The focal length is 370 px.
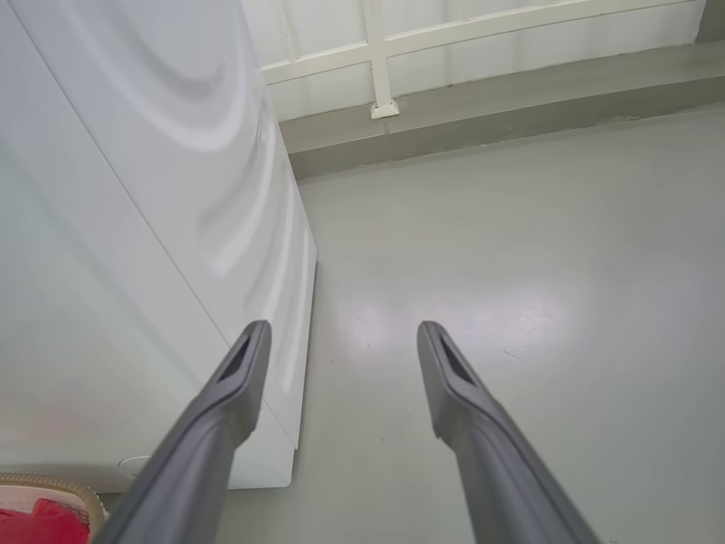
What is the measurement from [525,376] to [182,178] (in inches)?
17.53

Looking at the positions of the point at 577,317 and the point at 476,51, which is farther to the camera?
the point at 476,51

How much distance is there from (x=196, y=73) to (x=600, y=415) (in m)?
0.536

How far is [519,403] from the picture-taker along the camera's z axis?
45.1 cm

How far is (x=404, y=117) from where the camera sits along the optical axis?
918mm

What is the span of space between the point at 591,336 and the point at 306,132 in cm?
77.3

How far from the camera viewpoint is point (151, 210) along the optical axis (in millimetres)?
215

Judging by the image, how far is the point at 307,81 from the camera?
3.103 ft

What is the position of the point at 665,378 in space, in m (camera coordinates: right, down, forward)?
(0.351, 0.123, 0.446)

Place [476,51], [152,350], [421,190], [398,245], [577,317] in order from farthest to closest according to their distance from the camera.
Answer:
[476,51] → [421,190] → [398,245] → [577,317] → [152,350]

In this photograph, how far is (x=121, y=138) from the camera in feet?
0.640

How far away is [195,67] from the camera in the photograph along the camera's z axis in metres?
0.295

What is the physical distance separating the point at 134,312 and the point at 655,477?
1.605 feet

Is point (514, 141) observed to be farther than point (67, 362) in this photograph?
Yes

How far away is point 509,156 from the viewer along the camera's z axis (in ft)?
2.802

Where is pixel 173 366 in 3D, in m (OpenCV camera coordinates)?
(-0.120, 0.061, 0.226)

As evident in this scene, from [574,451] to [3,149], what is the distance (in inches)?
20.36

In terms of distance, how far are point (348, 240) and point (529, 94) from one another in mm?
575

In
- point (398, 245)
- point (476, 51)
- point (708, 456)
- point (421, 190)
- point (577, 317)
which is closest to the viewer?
point (708, 456)

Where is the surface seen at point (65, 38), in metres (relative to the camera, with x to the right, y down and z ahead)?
(-0.143, -0.113, 0.161)

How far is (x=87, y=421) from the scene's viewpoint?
0.887ft

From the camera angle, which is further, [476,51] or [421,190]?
[476,51]

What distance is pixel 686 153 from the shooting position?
753mm
